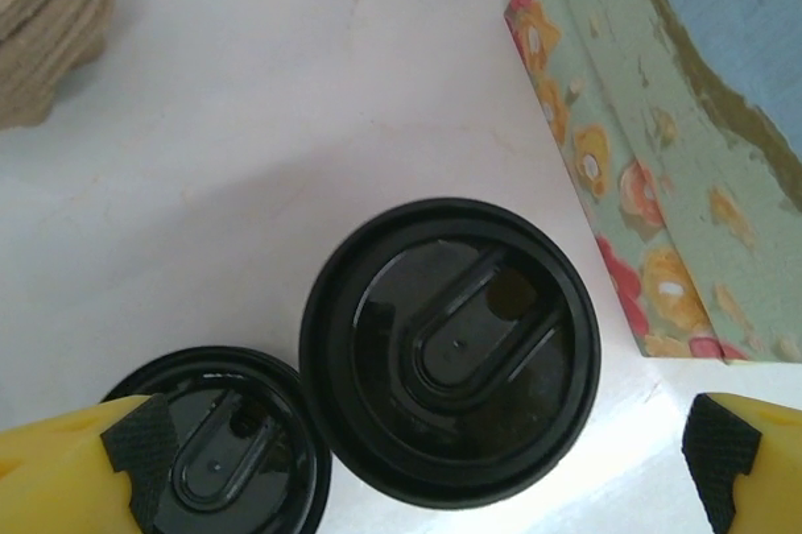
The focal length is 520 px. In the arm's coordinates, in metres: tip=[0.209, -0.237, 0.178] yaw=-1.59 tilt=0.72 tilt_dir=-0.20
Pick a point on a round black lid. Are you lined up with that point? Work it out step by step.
Round black lid: at (450, 354)
Spot straight below the gripper: (399, 401)
Error right in the picture ≈ 0.014 m
Error up in the picture ≈ 0.012 m
Picture right, in the arm's axes = (cos(yaw), sin(yaw)) = (cos(-1.59), sin(-1.59)) = (-0.019, -1.000)
Picture up, in the arm's axes = (-sin(yaw), cos(yaw)) = (1.000, -0.019)
Move = error right * picture right + error up * picture up = 0.014 * (-0.019, -1.000) + 0.012 * (1.000, -0.019) = (0.012, -0.014) m
Goal = tip + move = (0.209, -0.237) + (0.012, -0.014) = (0.221, -0.251) m
Length of the move = sqrt(0.012^2 + (-0.014)^2) = 0.018 m
Lined up (within 0.02 m)? 0.018 < 0.02, so yes
